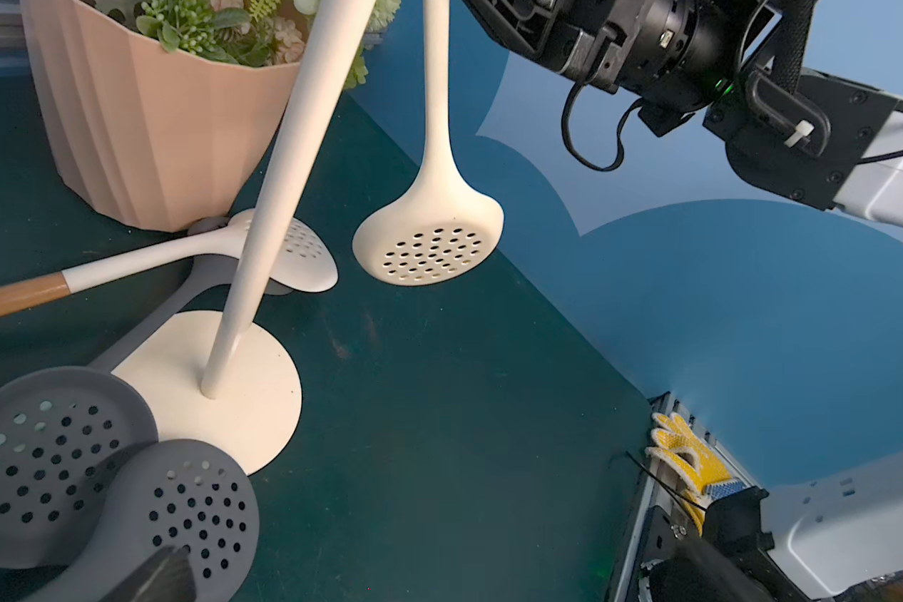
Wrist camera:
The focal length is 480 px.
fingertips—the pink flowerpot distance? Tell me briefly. The distance from the fingertips to the pink flowerpot is 340 millimetres.
